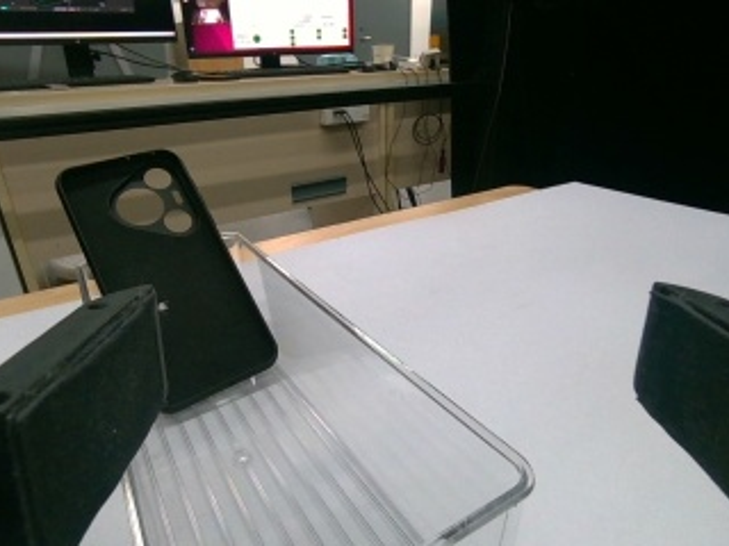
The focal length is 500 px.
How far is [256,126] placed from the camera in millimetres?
1506

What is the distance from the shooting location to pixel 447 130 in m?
1.920

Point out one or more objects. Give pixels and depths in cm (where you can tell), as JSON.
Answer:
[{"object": "clear plastic tray", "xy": [354, 456]}, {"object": "wooden desk", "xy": [208, 126]}, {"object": "black phone case", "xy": [171, 278], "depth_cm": 29.7}]

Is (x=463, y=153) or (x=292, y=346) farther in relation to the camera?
(x=463, y=153)

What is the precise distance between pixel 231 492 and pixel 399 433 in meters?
0.088

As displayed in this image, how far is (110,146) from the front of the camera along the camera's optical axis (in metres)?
1.302

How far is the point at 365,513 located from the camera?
210 millimetres

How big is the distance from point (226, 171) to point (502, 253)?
1202 millimetres

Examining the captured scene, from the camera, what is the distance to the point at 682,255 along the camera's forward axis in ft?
1.522

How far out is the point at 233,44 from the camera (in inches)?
68.04

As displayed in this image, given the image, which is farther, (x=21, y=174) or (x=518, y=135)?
(x=518, y=135)

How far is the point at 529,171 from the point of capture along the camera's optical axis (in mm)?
1664

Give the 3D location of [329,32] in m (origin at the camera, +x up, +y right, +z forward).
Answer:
(0.892, -0.131, 1.823)

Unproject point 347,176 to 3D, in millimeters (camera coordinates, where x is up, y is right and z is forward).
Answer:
(342, -61, 1748)

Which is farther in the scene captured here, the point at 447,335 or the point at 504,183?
the point at 504,183

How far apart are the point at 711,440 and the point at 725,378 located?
1.1cm

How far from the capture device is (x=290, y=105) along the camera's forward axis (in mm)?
1193

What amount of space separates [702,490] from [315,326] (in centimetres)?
18.8
